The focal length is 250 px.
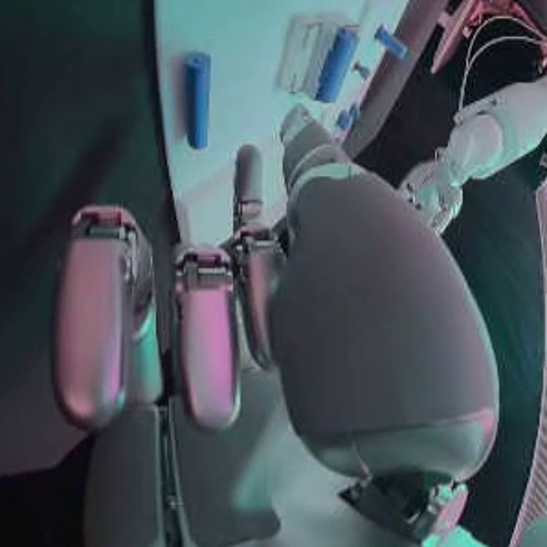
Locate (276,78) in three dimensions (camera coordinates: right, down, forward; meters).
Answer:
(0.000, -0.129, 0.177)

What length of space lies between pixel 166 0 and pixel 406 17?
0.417 m

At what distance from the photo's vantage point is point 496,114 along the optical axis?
27.2 cm

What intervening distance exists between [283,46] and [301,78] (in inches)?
1.22

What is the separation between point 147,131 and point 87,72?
5.2 centimetres

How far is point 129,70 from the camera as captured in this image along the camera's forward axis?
0.309 feet

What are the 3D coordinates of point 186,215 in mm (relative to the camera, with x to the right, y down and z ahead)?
(-78, -39, 210)

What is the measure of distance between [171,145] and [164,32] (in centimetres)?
6.2

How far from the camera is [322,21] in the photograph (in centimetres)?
14.6

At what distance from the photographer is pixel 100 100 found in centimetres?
9.3

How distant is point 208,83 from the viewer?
4.52 inches

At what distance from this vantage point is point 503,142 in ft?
0.888

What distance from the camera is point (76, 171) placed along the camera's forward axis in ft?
0.351

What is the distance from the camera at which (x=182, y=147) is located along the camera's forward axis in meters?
0.153

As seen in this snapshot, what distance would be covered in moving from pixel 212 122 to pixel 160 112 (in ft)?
0.141

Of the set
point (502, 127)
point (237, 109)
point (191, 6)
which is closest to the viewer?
point (191, 6)

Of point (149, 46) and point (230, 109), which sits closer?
point (149, 46)

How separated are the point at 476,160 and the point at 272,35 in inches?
14.28

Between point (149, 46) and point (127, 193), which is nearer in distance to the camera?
point (149, 46)

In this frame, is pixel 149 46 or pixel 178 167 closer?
pixel 149 46

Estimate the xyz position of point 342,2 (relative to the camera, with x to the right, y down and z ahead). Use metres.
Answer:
(0.060, -0.193, 0.159)

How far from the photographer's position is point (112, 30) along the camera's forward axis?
0.074 metres

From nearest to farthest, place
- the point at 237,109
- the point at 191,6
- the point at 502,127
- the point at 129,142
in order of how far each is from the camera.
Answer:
the point at 191,6
the point at 129,142
the point at 237,109
the point at 502,127
